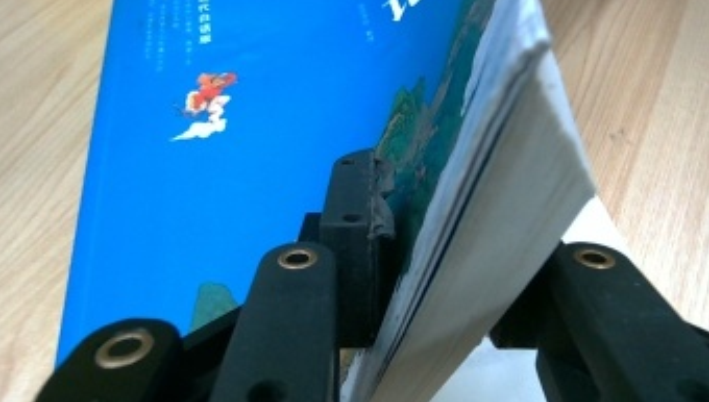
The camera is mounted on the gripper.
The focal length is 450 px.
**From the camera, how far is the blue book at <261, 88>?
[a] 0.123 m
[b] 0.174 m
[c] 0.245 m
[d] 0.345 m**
b

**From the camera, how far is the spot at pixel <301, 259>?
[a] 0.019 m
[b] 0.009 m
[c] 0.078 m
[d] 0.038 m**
c

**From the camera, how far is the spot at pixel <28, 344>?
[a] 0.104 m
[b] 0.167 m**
b

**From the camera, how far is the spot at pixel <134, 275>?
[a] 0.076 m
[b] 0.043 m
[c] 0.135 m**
c

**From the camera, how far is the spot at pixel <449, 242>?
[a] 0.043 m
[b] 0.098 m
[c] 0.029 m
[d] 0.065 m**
d

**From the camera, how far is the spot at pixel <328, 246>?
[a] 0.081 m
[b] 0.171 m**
a

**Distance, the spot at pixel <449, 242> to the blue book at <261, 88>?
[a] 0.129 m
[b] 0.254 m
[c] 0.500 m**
a

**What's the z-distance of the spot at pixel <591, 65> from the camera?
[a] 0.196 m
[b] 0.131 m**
a

